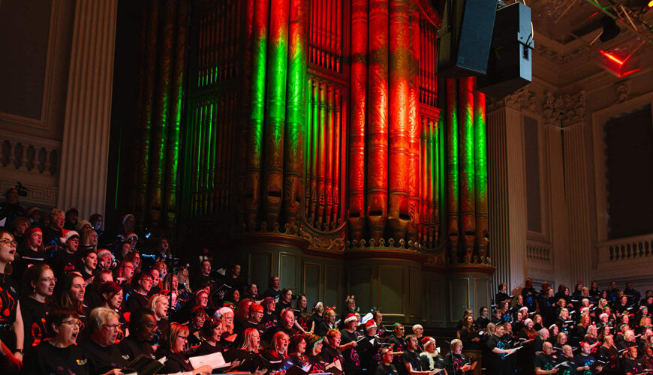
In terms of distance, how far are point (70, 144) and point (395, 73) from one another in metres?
6.11

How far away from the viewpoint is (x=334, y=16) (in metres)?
13.0

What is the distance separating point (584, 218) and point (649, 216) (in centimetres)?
150

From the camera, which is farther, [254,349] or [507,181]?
[507,181]

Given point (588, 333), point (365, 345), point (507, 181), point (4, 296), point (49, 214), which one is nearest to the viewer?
point (4, 296)

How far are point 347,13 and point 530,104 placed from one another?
6056 mm

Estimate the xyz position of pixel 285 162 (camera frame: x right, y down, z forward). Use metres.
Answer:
(-0.68, -0.42, 11.20)

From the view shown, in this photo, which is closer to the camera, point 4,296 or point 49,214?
point 4,296

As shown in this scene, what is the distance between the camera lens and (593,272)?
16.1 metres

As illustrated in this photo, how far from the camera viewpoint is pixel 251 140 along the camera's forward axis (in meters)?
11.1

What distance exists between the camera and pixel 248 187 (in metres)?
10.9

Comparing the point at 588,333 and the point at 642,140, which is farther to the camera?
the point at 642,140

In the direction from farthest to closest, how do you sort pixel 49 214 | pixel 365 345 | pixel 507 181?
pixel 507 181
pixel 365 345
pixel 49 214

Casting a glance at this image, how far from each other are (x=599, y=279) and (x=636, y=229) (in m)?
1.45

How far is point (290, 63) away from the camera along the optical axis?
11477 millimetres

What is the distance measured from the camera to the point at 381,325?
11.0 meters

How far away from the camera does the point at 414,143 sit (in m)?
12.7

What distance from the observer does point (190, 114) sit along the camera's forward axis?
12.7 meters

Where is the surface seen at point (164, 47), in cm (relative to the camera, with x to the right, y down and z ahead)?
(-305, -263, 1264)

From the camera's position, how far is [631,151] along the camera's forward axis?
16031mm

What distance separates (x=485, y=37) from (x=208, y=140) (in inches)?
290

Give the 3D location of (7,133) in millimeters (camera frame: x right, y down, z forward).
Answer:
(-4075, -685, 8594)

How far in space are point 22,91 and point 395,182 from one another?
6336 mm
